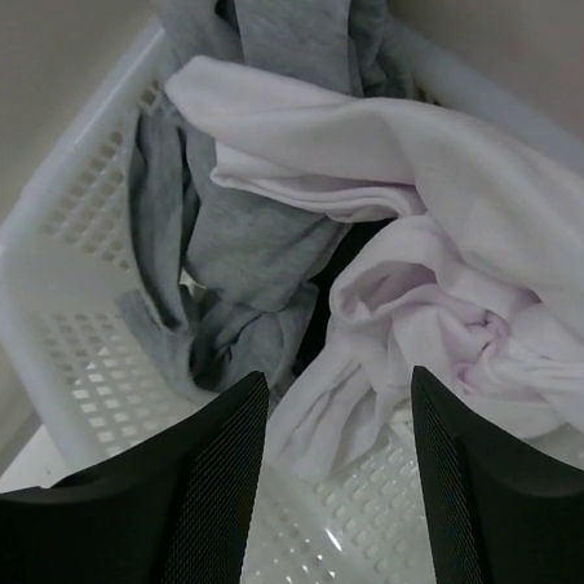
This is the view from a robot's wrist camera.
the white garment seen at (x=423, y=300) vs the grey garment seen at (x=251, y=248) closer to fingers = white garment
